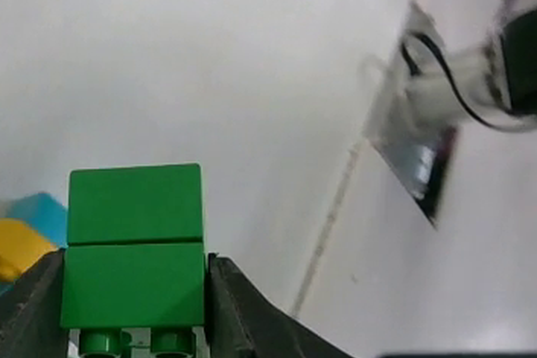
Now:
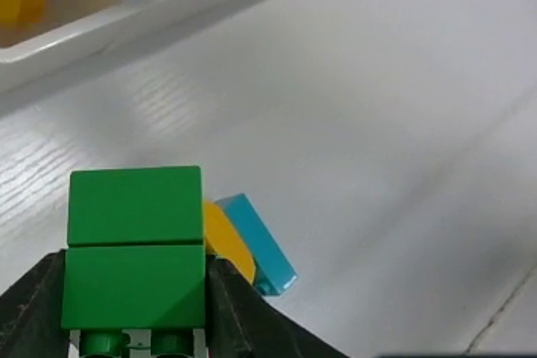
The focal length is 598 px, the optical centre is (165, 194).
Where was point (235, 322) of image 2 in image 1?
on the gripper
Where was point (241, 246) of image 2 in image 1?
hidden
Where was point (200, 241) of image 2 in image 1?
moved
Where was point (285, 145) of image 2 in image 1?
[81, 100]
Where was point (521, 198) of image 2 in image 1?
[333, 79]
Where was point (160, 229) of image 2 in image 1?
moved
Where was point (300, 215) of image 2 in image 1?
hidden
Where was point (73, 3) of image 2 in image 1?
out of view
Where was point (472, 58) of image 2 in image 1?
out of view
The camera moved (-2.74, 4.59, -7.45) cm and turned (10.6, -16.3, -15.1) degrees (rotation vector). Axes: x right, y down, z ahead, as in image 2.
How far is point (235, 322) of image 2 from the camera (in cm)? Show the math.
Match in image 1: it moves with the camera, so can't triangulate
Depth by eye ≈ 9.7 cm
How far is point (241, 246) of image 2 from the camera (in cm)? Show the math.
Match in image 1: hidden, so can't triangulate
Depth by eye ≈ 35.1 cm
